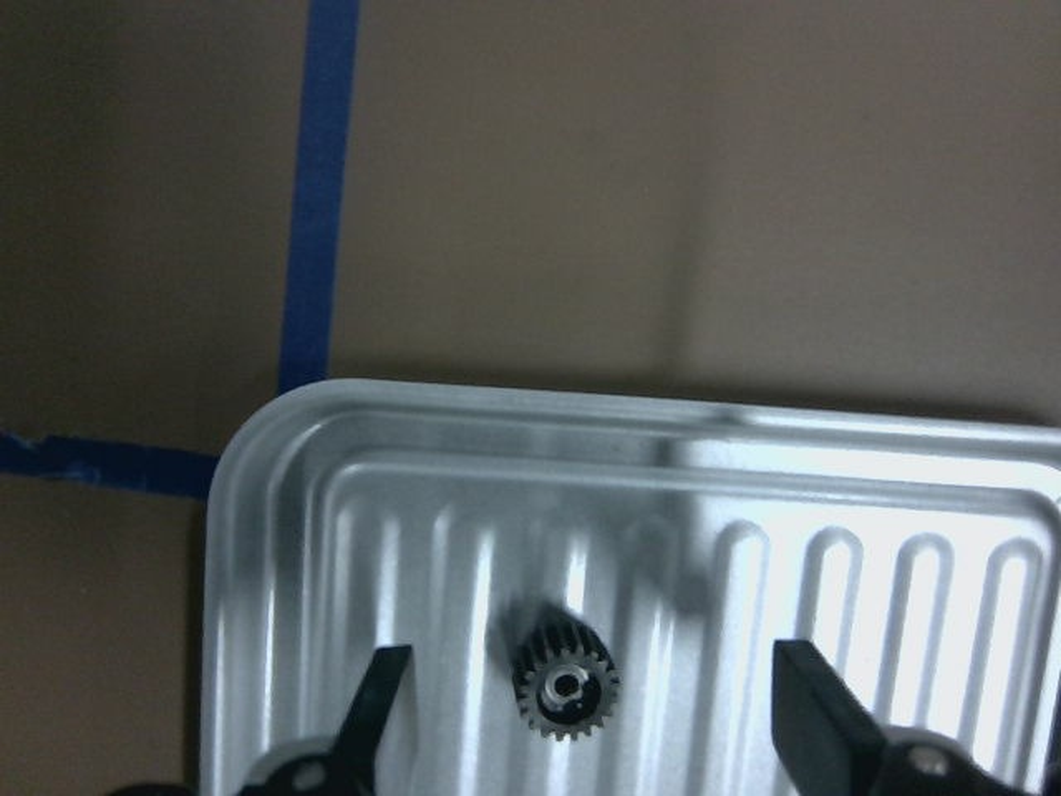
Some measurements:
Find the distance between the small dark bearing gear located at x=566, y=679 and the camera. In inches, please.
6.2
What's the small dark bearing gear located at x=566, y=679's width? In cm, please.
2.0
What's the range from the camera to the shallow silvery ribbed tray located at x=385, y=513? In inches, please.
6.4
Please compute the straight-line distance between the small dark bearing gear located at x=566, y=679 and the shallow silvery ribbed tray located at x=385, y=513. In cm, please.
5.1
